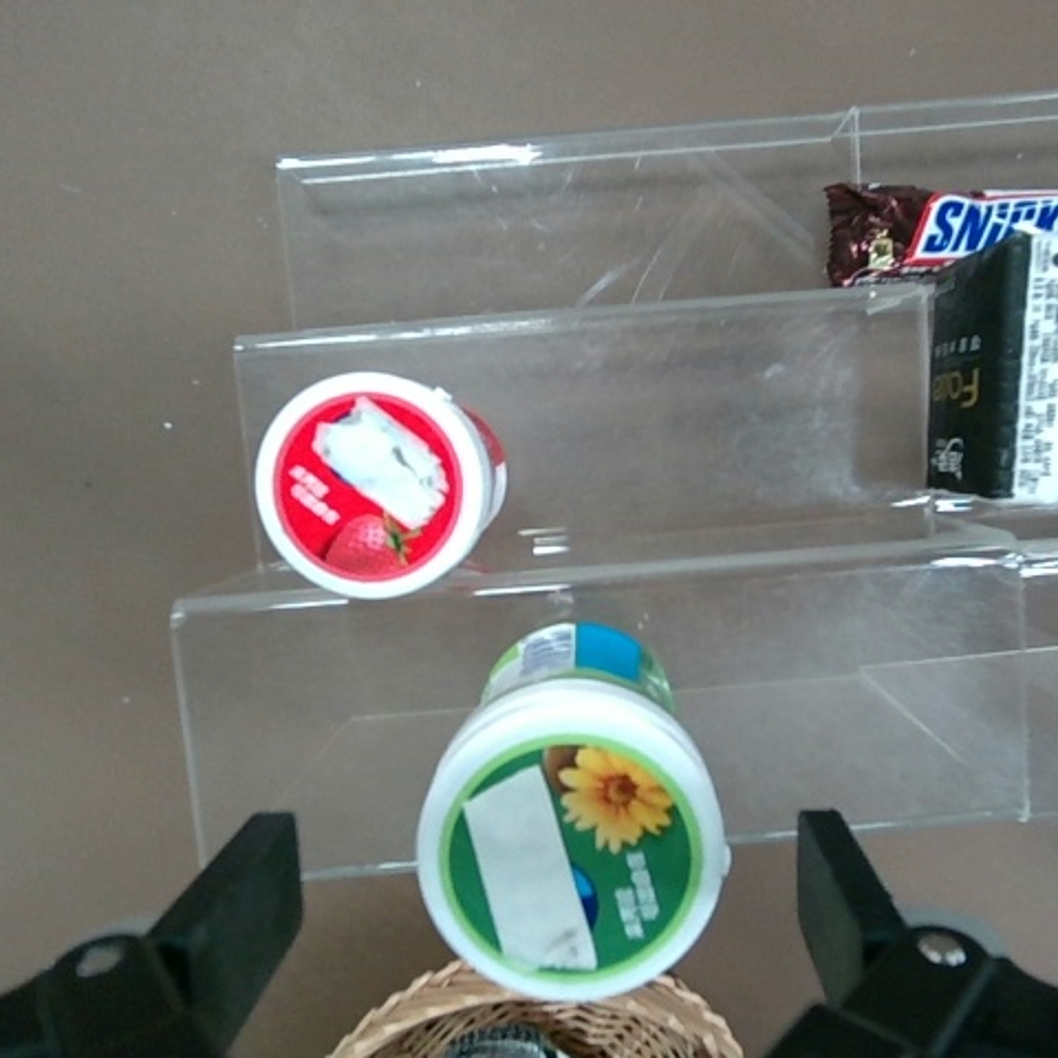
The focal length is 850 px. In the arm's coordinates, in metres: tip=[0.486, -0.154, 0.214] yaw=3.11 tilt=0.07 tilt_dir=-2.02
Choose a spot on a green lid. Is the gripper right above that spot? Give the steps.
Green lid: at (571, 834)
Spot straight below the gripper: (552, 821)
Offset right in the picture ≈ 0.004 m
Offset up in the picture ≈ 0.002 m
Picture right, in the arm's axes = (cos(yaw), sin(yaw)) = (cos(3.11), sin(3.11)) = (-1.000, 0.032)
Picture up, in the arm's axes = (-sin(yaw), cos(yaw)) = (-0.032, -1.000)
Move = offset right * picture right + offset up * picture up = 0.004 * (-1.000, 0.032) + 0.002 * (-0.032, -1.000) = (-0.004, -0.002) m
Goal = tip + move = (0.486, -0.154) + (-0.004, -0.002) = (0.482, -0.156) m
Distance to move = sqrt((-0.004)^2 + (-0.002)^2) = 0.004 m
Lined up (within 0.02 m)? 0.004 < 0.02, so yes
